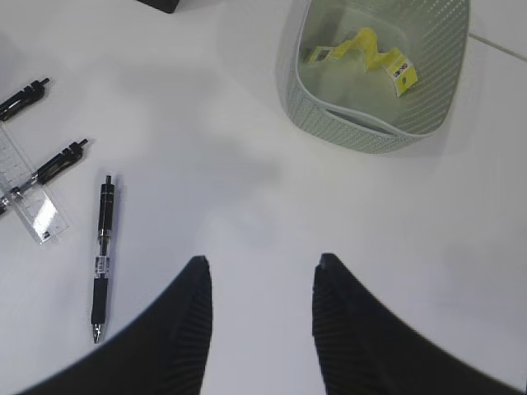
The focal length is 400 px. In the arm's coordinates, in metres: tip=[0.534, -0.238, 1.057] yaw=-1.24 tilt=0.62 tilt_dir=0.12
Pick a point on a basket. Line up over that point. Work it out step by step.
Basket: pixel (356, 114)
Going straight down, the gripper lands at: (213, 258)
Offset right in the image ≈ 0.113 m
Offset up in the image ≈ 0.119 m
Image right, in the arm's axes = (cos(yaw), sin(yaw)) = (cos(-1.24), sin(-1.24)) = (0.325, -0.946)
Image up, in the arm's axes = (-sin(yaw), cos(yaw)) = (0.946, 0.325)
Move = offset right * image right + offset up * image up = 0.113 * (0.325, -0.946) + 0.119 * (0.946, 0.325) = (0.149, -0.068) m
Target = tip + move = (0.534, -0.238) + (0.149, -0.068) = (0.683, -0.306) m
Distance to move = sqrt(0.149^2 + (-0.068)^2) = 0.164 m
Lined up before moving (within 0.02 m)? 0.164 >= 0.02, so no
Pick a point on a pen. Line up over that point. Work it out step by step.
Pen: pixel (107, 188)
Going straight down, the gripper lands at: (213, 258)
Offset right in the image ≈ -0.098 m
Offset up in the image ≈ 0.064 m
Image right, in the arm's axes = (cos(yaw), sin(yaw)) = (cos(-1.24), sin(-1.24)) = (0.325, -0.946)
Image up, in the arm's axes = (-sin(yaw), cos(yaw)) = (0.946, 0.325)
Move = offset right * image right + offset up * image up = -0.098 * (0.325, -0.946) + 0.064 * (0.946, 0.325) = (0.029, 0.114) m
Target = tip + move = (0.534, -0.238) + (0.029, 0.114) = (0.563, -0.124) m
Distance to move = sqrt(0.029^2 + 0.114^2) = 0.118 m
Lined up before moving (within 0.02 m)? 0.118 >= 0.02, so no
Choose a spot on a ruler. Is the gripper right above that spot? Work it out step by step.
Ruler: pixel (39, 214)
Going straight down, the gripper lands at: (213, 258)
Offset right in the image ≈ -0.157 m
Offset up in the image ≈ 0.041 m
Image right, in the arm's axes = (cos(yaw), sin(yaw)) = (cos(-1.24), sin(-1.24)) = (0.325, -0.946)
Image up, in the arm's axes = (-sin(yaw), cos(yaw)) = (0.946, 0.325)
Move = offset right * image right + offset up * image up = -0.157 * (0.325, -0.946) + 0.041 * (0.946, 0.325) = (-0.012, 0.162) m
Target = tip + move = (0.534, -0.238) + (-0.012, 0.162) = (0.522, -0.076) m
Distance to move = sqrt((-0.012)^2 + 0.162^2) = 0.162 m
Lined up (within 0.02 m)? 0.162 >= 0.02, so no
